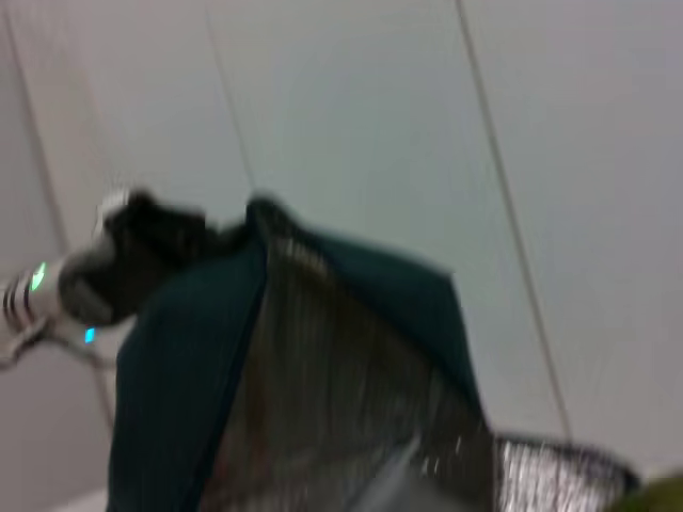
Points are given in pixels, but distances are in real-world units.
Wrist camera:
Input: How far does point (156,66) sit from point (323,152)? Roughly is fine.
Output: ~387 millimeters
Input: How far does point (274,29) sit from point (122,158)? Roughly is fine.
Output: ~481 millimeters
Input: How far does point (250,84) sit from point (72,159)? Roughly is fine.
Output: ~623 millimeters
Input: Is point (156,66) nearer to the point the photo was taken from than point (323,152)?
Output: No
Input: I need to know: is point (539,27) over 680 millimeters from the camera?
Output: No
Input: Hey, which is nearer the camera, point (274,29) or point (72,159)?
Output: Point (274,29)
Input: Depth check: which is nearer the camera, point (122,158) or point (250,84)?
Output: Point (250,84)
